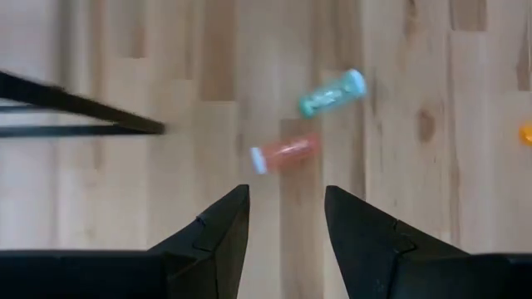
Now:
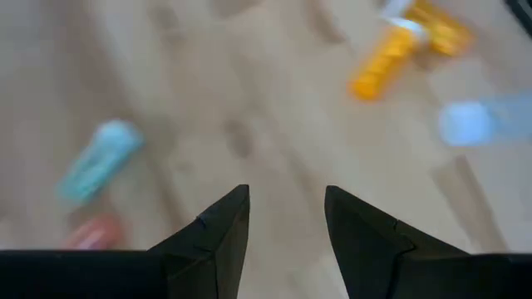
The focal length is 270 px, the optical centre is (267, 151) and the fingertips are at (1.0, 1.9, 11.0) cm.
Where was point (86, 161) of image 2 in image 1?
[324, 88]
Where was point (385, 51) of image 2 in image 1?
out of view
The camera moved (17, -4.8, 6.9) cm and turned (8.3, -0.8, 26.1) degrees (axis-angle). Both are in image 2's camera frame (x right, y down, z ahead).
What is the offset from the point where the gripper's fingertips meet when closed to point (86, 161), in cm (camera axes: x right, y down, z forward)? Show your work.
Same point in image 1: (324, 88)
Lens distortion: small
Without the rotation = (324, 88) rotated by (-8.3, 0.8, -26.1) degrees = (302, 108)
Disparity in x = 302 - 86 = 216 px
Pixels from centre = 302 - 267 = 35 px
Depth = (focal length · move right - pixels from centre · move ahead) / disparity = (270 · 17 - 35 · 6.9) / 216 = (4590 - 241.5) / 216 = 4348.5 / 216 = 20.1 cm
Right of the camera ≈ -13.7 cm
Down from the camera ≈ 0.7 cm
From the fingertips = (right, down, depth) - fingertips = (-13.7, 0.7, 20.1) - (1.0, 1.9, 11.0) = (-14.7, -1.2, 9.1) cm
If I closed now, would that point be between the fingertips? no
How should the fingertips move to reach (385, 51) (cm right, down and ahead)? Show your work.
Same point in image 1: out of view, so can't triangulate
Depth by eye ≈ 20.7 cm
Right of the camera = (x - centre x) · depth / focal length = (385 - 267) · 20.7 / 270 = 9.0 cm
Down from the camera = (y - centre y) · depth / focal length = (51 - 151) · 20.7 / 270 = -7.7 cm
From the fingertips = (right, down, depth) - fingertips = (9.0, -7.7, 20.7) - (1.0, 1.9, 11.0) = (8.0, -9.6, 9.7) cm
If I closed now, would that point be between the fingertips? no
